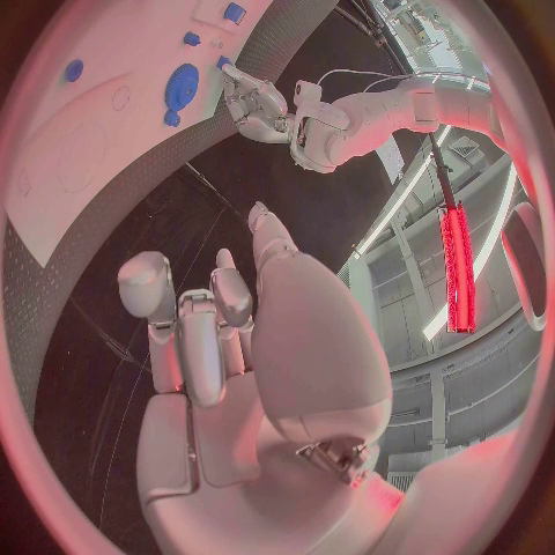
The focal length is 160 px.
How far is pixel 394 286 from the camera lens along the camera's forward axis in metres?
2.430

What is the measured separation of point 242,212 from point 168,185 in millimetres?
507

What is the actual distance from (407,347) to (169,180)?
3345 mm

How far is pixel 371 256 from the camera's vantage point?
2903mm

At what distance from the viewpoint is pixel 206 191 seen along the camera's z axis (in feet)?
2.869

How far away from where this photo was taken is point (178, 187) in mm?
737

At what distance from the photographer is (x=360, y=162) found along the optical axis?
900 mm

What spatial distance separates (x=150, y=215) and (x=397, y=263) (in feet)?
11.582

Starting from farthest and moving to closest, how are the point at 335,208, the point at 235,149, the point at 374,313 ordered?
the point at 374,313, the point at 335,208, the point at 235,149

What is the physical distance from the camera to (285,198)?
1019 mm

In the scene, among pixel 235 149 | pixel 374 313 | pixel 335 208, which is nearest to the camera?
pixel 235 149

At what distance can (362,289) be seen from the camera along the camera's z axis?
7.918 ft

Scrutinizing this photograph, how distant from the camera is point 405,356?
74.02 inches

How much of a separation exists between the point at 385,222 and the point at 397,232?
381mm

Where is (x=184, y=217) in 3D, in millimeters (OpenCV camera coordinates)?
(-478, -258, 749)

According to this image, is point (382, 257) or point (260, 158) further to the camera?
point (382, 257)

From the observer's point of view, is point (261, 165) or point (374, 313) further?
point (374, 313)

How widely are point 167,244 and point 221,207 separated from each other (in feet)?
1.313

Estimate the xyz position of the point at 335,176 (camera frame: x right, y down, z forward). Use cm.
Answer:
(44.2, -56.1, 95.0)

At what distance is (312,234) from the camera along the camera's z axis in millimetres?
1147

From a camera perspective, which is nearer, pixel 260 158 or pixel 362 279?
pixel 260 158

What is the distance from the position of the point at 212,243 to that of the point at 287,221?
1.764 feet

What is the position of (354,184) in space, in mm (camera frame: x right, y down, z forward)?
(600, -543, 975)
